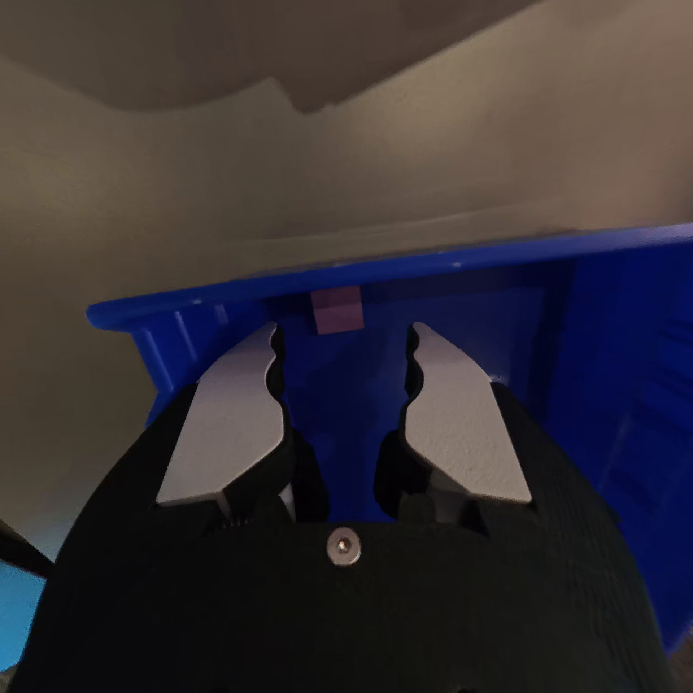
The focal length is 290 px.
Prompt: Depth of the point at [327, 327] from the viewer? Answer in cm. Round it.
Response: 16 centimeters

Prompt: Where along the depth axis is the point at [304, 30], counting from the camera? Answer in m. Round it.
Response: 0.12 meters

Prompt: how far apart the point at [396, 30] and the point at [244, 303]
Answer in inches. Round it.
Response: 5 inches

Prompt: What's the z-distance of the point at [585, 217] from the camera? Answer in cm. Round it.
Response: 16 centimeters

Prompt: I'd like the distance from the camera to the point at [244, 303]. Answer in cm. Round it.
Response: 15 centimeters

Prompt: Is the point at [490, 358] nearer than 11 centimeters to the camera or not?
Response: nope

